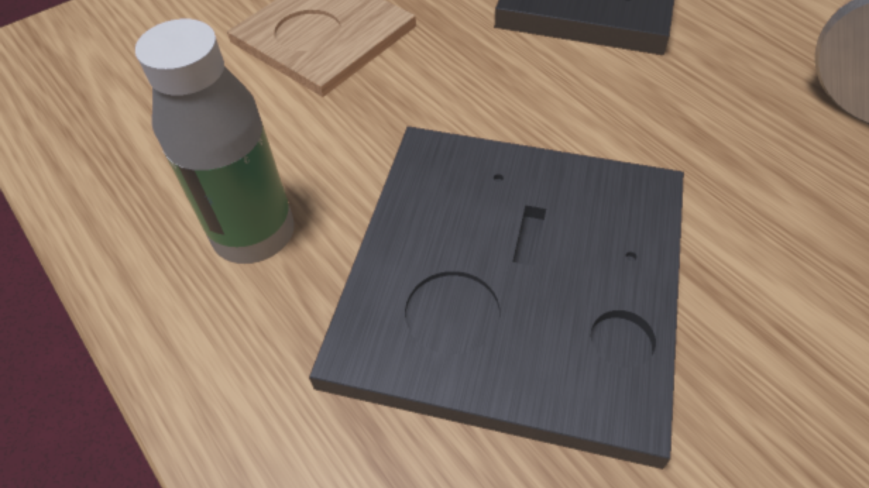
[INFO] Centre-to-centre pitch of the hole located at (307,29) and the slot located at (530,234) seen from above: 8.5 inches
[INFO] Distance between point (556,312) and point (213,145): 6.5 inches
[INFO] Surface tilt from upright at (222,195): 0 degrees
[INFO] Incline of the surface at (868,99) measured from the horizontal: 90 degrees
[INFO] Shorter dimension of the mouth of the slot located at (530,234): 0.4 inches
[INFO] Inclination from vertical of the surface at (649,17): 90 degrees
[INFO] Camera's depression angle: 54 degrees
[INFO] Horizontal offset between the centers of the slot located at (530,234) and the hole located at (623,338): 2.7 inches
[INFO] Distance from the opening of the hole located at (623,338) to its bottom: 0.3 inches
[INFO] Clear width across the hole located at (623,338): 1.1 inches
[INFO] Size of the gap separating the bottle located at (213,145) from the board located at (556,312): 1.6 inches
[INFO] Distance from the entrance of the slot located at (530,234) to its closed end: 0.4 inches
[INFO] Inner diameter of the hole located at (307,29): 1.7 inches
